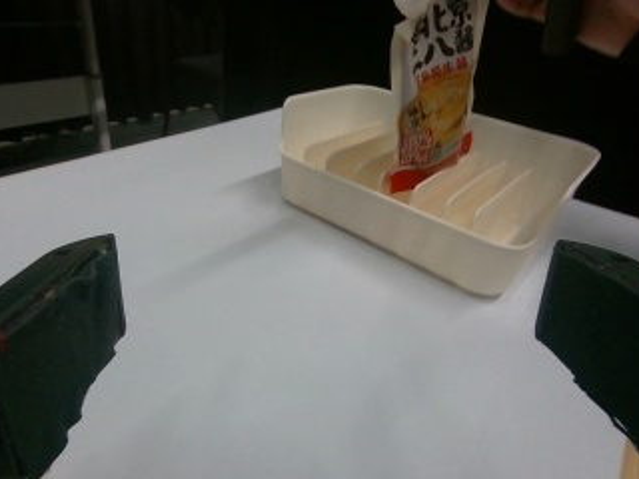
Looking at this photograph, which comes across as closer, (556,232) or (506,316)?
(506,316)

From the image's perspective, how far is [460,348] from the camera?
27.7cm

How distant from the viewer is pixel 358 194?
1.123ft

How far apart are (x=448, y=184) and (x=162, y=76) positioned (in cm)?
239.4

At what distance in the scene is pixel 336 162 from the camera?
36.4 centimetres

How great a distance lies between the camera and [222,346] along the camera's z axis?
0.251 m

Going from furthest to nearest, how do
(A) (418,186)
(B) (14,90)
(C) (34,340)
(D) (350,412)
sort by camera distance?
1. (B) (14,90)
2. (A) (418,186)
3. (D) (350,412)
4. (C) (34,340)

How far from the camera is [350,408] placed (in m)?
0.227

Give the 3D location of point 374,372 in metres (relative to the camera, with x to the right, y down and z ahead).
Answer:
(0.031, 0.076, 0.251)

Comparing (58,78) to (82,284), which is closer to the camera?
(82,284)

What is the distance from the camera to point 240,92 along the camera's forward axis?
148.7 centimetres

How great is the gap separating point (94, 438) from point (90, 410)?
0.017 m

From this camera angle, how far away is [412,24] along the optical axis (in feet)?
0.879

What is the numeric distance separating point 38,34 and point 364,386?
6.557 ft

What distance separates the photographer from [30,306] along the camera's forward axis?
0.194 ft

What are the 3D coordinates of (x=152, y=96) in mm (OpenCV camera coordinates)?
(-939, -803, 2374)

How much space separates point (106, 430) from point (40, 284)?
0.168 meters

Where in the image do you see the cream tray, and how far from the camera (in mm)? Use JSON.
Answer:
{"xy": [514, 266], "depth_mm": 301}
